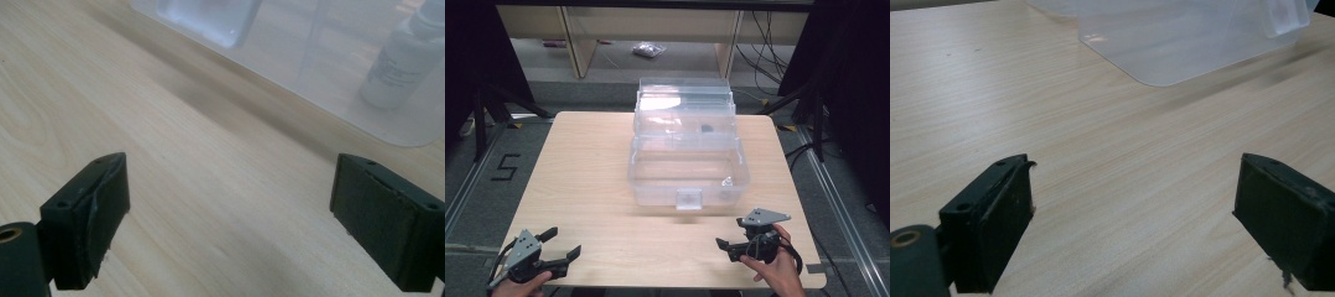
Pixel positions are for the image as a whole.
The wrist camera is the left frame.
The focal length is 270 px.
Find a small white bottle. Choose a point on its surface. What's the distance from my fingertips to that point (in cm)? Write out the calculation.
Where the fingertips would meet: pixel (226, 164), depth ≈ 11.2 cm
Small white bottle: pixel (403, 59), depth ≈ 15.7 cm
Forward = object depth − fingertip depth = 15.7 − 11.2 = 4.5 cm
Right of the fingertips ≈ 10.9 cm
Down from the fingertips ≈ -5.9 cm
Straight-line distance = √(forward² + right² + down²) = √(4.5² + 10.9² + (-5.9)²) = 13.2 cm
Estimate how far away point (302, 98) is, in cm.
19.9
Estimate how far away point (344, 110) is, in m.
0.19
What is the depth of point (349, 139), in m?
0.18
